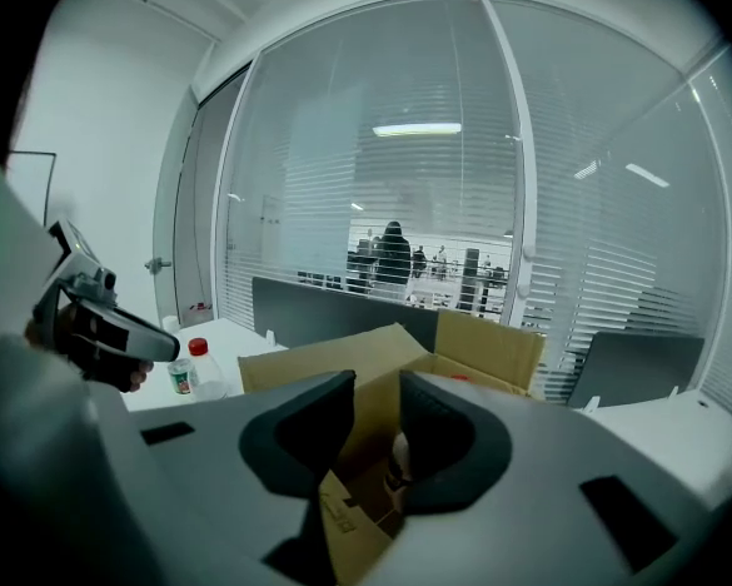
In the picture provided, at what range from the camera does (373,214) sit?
538mm

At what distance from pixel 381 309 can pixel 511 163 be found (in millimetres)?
531

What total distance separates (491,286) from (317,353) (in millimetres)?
453

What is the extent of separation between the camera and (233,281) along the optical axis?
842 millimetres

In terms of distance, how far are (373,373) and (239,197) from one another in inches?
38.43

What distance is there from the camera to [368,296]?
0.593 metres

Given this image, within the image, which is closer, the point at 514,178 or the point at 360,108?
the point at 514,178

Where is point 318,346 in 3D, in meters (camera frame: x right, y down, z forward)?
(-0.070, 0.079, 0.270)

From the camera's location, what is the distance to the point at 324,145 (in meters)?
0.544

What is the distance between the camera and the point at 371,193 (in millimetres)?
527

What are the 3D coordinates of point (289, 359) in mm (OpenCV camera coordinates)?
(-99, 88, 231)

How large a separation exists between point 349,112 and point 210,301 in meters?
2.194

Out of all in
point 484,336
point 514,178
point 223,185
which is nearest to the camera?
point 484,336

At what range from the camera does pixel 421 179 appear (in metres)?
0.457

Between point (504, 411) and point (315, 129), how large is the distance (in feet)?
2.751

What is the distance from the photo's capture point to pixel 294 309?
61.4 cm

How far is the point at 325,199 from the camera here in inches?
23.24

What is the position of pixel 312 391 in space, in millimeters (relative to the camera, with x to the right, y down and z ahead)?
(-25, 45, 80)

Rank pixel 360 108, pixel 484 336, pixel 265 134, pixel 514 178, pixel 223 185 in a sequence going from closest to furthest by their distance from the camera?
1. pixel 484 336
2. pixel 514 178
3. pixel 360 108
4. pixel 265 134
5. pixel 223 185

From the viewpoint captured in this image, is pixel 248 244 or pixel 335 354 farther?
pixel 248 244

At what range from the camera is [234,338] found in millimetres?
673

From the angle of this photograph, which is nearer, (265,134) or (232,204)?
(265,134)

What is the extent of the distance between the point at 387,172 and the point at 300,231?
36.8 cm
